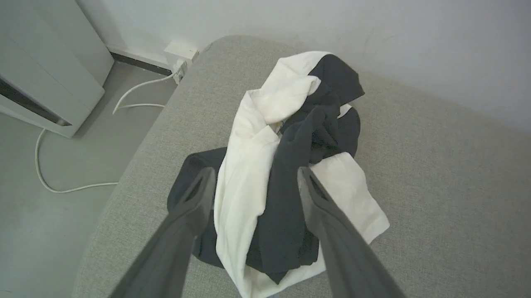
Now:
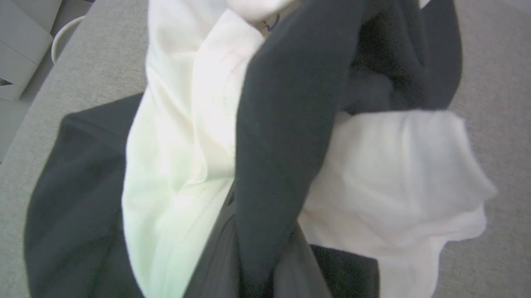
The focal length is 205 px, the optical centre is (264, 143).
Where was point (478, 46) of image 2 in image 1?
[399, 118]
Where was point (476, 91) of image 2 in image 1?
[395, 144]
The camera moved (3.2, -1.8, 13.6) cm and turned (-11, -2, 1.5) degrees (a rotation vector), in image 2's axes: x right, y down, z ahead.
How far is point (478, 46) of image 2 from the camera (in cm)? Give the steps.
Match in image 1: (399, 118)
Lens distortion: too large to triangulate
Depth ≈ 18.5 cm
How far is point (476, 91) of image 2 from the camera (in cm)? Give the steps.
Match in image 1: (395, 144)
Lens distortion: too large to triangulate
Depth ≈ 16.5 cm
